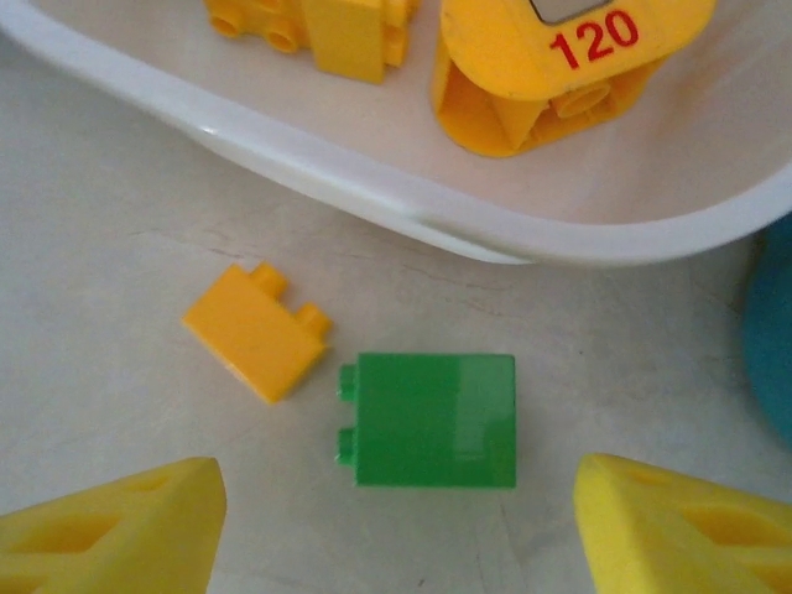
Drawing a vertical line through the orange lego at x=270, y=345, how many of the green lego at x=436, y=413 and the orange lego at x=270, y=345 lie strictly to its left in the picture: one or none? none
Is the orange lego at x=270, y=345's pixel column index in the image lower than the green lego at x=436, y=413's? yes
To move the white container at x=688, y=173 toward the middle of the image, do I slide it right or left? left
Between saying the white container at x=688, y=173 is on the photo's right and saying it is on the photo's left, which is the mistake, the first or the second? the second
